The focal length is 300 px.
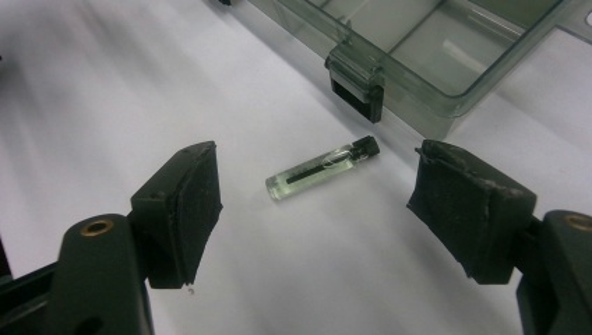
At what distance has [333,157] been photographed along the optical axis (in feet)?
0.437

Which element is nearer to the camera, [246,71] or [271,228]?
[271,228]

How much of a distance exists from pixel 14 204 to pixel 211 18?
0.170 meters

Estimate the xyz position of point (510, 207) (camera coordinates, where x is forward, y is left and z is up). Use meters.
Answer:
(0.062, -0.044, -0.008)

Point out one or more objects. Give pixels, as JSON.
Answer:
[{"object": "glass vial", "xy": [321, 168]}]

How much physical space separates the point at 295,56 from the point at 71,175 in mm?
151

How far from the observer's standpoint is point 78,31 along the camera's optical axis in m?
0.222

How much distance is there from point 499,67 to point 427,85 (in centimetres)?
2.2

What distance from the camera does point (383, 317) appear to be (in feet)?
0.375

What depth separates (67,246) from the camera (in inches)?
2.53

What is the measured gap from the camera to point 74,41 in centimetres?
22.0

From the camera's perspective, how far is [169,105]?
17.5cm

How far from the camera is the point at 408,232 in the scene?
120mm

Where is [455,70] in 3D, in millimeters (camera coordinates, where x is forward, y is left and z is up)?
(134, -71, 43)

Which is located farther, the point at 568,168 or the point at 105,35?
the point at 105,35

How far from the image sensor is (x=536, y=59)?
4.98 inches

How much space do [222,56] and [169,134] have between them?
0.054 meters

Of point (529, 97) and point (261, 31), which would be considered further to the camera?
point (261, 31)
